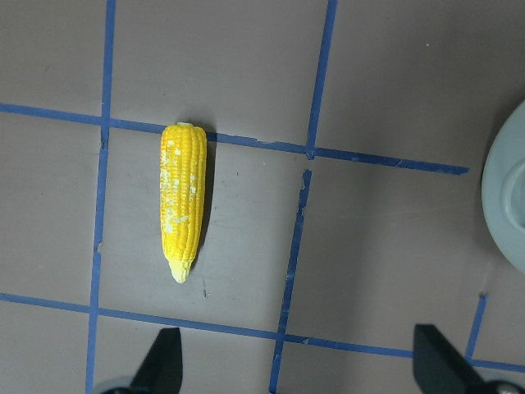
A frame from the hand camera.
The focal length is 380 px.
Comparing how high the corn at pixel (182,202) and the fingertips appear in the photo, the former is higher.
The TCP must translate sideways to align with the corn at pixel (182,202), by 4.0 inches to the left.
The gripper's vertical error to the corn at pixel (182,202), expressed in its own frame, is 1.0 inches up.
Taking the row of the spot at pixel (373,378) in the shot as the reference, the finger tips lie above it.
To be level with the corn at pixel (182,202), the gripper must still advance 9.8 inches.
